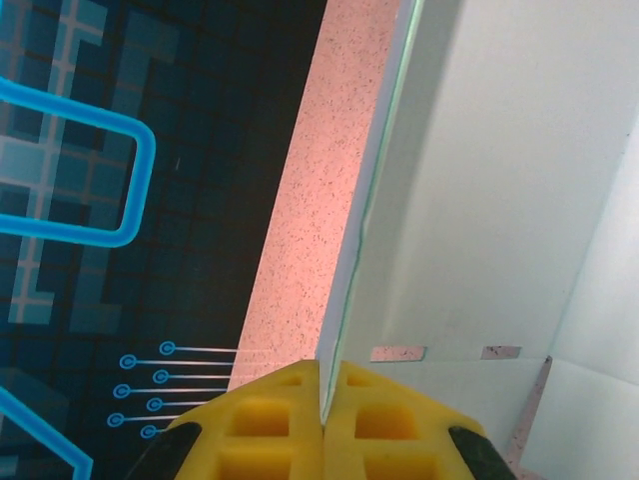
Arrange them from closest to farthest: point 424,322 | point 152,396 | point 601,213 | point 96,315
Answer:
point 424,322 < point 601,213 < point 96,315 < point 152,396

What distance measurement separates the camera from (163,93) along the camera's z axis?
1.270 ft

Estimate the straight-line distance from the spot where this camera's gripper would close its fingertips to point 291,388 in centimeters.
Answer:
2.0

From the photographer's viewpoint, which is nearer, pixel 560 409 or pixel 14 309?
pixel 560 409

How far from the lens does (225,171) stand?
0.43m

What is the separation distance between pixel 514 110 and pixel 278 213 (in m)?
0.36

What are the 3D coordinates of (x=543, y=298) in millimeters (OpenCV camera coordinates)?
(78, 21, 135)

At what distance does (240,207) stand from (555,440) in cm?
37.5

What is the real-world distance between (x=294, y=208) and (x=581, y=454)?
1.079ft

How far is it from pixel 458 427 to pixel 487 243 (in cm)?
6.8

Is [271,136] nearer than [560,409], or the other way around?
[560,409]

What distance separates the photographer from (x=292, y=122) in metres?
0.45

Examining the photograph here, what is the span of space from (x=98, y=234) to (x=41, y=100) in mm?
131

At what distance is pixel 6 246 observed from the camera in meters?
0.36

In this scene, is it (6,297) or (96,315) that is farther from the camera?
(96,315)

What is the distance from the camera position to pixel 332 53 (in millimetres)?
405

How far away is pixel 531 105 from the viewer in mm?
112

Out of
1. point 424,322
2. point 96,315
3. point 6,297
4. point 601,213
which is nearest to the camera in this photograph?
point 424,322

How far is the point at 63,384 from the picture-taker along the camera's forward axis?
411mm

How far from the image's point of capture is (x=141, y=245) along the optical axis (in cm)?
41.3

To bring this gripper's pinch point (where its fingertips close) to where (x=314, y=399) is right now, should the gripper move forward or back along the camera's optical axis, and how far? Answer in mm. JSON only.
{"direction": "back", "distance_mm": 22}

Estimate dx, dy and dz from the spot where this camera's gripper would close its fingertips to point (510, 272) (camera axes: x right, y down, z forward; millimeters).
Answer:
(60, -24, 31)

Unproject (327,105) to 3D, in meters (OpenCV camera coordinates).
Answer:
(0.009, -0.136, 0.395)

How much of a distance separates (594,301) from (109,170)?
403mm

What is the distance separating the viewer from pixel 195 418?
0.06 metres

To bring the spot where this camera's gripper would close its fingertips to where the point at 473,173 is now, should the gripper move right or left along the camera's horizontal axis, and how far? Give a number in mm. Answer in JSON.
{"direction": "right", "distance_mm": 42}

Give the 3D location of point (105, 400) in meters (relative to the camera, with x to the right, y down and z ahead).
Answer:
(-0.242, 0.182, 0.435)
